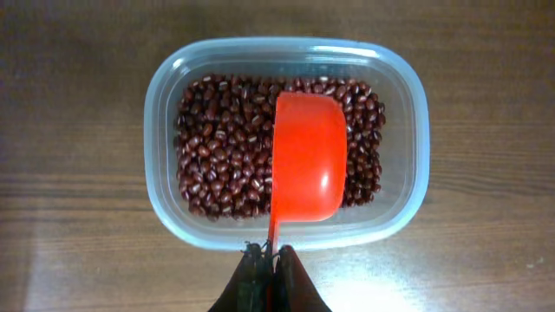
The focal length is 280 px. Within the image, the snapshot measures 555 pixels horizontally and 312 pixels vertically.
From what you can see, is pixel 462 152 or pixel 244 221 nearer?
pixel 244 221

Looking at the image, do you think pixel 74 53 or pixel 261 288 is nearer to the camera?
pixel 261 288

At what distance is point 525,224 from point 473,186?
0.201ft

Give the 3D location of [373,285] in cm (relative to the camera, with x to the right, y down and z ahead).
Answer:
(8.4, 11.1, 23.9)

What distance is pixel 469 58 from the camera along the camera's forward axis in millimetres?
249

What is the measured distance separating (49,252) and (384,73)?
0.890 ft

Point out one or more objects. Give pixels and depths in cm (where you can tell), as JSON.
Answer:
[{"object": "beans", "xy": [222, 156], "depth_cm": 17.1}, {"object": "clear tub", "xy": [156, 173]}, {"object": "orange-red scoop", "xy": [310, 156]}]

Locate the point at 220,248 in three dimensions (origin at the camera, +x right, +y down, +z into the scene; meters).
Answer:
(-0.030, 0.052, 0.157)

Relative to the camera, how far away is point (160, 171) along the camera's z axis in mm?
152

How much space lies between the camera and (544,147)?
0.256 m

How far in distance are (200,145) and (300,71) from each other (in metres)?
0.077

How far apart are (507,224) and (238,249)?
24.9cm

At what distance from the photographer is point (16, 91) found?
8.33 inches

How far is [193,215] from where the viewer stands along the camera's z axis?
16.6cm

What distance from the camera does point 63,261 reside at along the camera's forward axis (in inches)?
8.41

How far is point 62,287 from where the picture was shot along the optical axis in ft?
0.701

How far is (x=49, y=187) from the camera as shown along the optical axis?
0.699 ft

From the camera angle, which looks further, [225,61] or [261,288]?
[225,61]
